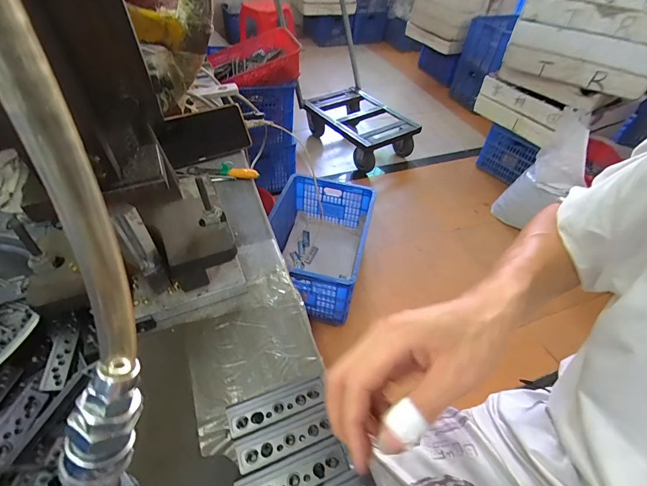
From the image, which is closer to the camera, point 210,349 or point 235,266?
point 210,349

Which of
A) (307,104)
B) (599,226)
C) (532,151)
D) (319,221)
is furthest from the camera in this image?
(307,104)

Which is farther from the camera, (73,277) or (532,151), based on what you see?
(532,151)

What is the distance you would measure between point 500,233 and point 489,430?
148.1 cm

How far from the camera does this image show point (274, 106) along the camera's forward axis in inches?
57.14

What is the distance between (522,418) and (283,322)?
0.329 meters

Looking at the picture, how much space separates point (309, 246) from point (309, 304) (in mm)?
356

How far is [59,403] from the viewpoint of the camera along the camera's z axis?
11.68 inches

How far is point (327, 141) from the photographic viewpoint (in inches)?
90.04

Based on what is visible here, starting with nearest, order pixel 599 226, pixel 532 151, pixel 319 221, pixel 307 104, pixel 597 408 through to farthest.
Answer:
pixel 599 226 < pixel 597 408 < pixel 319 221 < pixel 532 151 < pixel 307 104

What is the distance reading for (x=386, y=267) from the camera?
1676 millimetres

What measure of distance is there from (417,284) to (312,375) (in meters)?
1.480

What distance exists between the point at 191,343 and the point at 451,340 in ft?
0.864

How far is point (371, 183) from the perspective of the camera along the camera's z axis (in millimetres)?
1893

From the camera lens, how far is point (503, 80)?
175.3 cm

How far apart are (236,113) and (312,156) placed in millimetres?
1699

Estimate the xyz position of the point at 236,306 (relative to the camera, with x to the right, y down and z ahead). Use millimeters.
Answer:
(-99, 73, 388)

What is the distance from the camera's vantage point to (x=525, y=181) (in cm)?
160.6

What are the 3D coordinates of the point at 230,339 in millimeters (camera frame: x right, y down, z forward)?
(-99, 103, 362)

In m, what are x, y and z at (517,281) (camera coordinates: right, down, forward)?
(0.163, 0.033, 0.285)

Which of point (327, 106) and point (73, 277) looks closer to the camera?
point (73, 277)

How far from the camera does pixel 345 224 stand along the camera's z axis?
5.064ft

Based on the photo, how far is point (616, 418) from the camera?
1.050 feet
